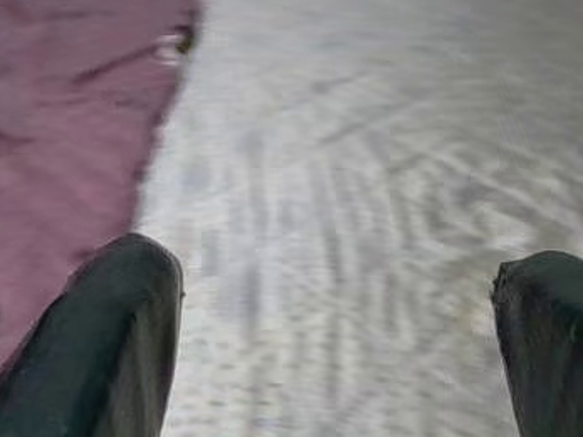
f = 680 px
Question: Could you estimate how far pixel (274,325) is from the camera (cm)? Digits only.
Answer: 58.3

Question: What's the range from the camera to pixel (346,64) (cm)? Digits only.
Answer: 99.5

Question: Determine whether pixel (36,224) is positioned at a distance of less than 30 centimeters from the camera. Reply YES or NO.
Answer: NO.

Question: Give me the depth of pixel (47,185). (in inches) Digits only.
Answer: 26.3

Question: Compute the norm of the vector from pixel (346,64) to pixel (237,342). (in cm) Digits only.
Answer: 55.4

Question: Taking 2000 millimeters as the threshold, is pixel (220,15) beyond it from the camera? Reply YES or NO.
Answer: NO.

